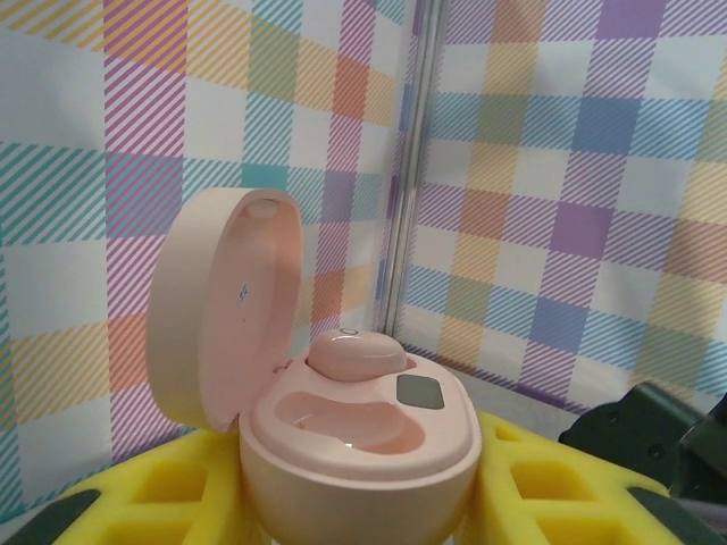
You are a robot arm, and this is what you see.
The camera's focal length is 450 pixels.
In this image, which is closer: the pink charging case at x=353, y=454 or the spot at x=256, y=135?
the pink charging case at x=353, y=454
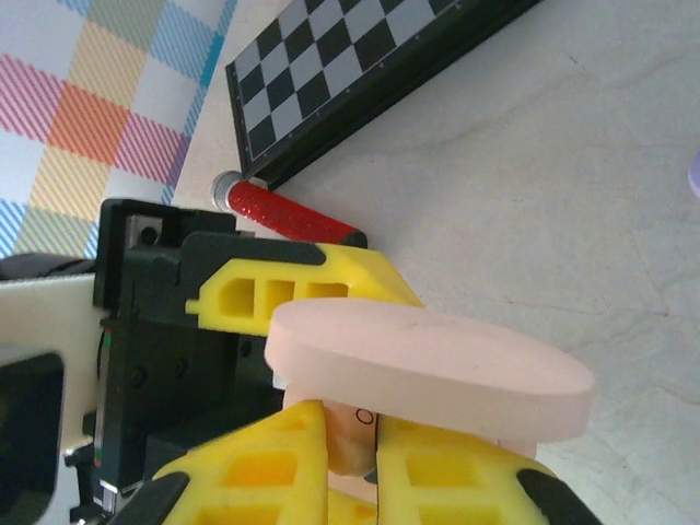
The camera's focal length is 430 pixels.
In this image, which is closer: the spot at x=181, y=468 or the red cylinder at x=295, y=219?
the spot at x=181, y=468
